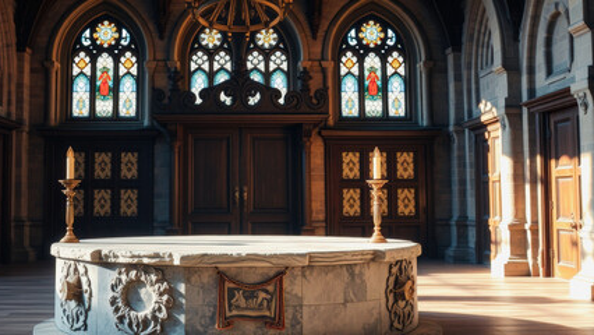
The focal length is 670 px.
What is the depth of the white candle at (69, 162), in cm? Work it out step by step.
Endpoints: (70, 145), (70, 179)
Actual size ≈ 32.7 cm
Size in the image = 179 - 145 = 34 px
Depth = focal length · actual size / size in the image = 670 · 32.7 / 34 = 644.4 cm
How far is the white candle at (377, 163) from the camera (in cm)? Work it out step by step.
Endpoints: (376, 146), (376, 179)
Actual size ≈ 30.6 cm
Size in the image = 179 - 146 = 33 px
Depth = focal length · actual size / size in the image = 670 · 30.6 / 33 = 621.3 cm
